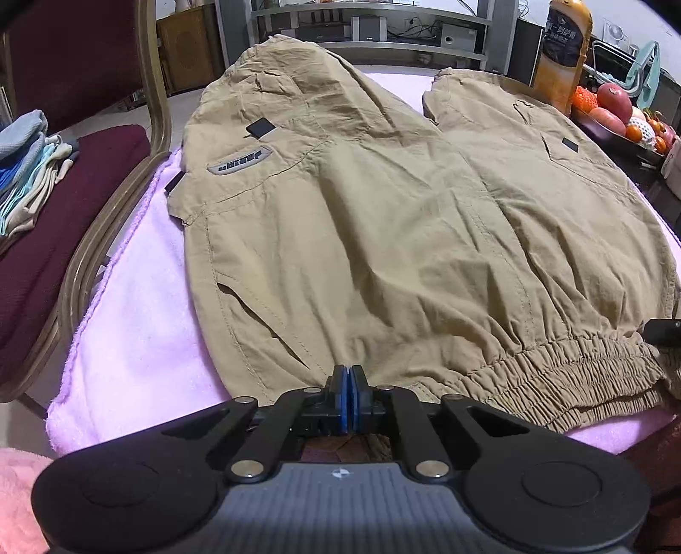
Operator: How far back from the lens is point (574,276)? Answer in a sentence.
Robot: From the lens, point (574,276) is about 188 mm away.
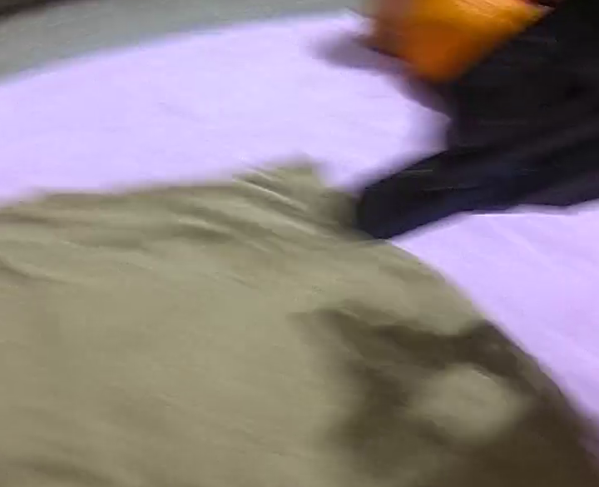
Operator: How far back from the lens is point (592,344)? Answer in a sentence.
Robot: From the lens, point (592,344) is about 274 mm away.
